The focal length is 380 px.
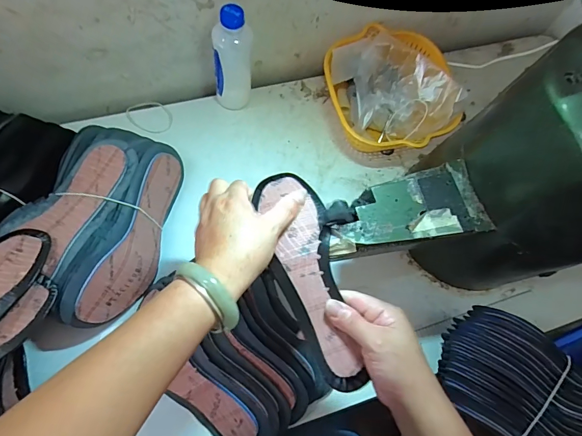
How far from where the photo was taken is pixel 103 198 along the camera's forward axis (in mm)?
483

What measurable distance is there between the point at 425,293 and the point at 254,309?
0.263 metres

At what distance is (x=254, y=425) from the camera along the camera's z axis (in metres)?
0.454

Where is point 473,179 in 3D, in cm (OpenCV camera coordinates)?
(20.5, -4.4, 42.1)

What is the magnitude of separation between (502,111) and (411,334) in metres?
0.250

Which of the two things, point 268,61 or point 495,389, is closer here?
point 495,389

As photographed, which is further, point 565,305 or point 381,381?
point 565,305

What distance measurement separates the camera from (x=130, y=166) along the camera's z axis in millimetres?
499

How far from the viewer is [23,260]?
417 mm

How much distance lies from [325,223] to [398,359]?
0.459 ft

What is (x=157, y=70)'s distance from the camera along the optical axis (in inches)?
22.60

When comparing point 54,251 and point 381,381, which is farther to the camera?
point 54,251

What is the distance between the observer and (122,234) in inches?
18.53

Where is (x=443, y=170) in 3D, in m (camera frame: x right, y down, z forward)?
(0.175, -0.055, 0.431)

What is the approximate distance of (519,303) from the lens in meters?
0.572

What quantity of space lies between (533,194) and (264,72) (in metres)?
0.460

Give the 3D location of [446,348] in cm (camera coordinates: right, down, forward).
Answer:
(22.1, 18.6, 53.3)

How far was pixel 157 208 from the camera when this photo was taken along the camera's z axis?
521mm

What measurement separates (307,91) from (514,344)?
492 mm

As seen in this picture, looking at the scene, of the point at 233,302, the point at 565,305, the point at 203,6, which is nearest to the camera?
the point at 233,302

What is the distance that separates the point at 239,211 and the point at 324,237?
9.2 cm

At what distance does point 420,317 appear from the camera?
0.553 meters

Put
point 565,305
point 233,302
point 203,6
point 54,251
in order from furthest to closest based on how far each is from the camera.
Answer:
point 565,305 → point 203,6 → point 54,251 → point 233,302
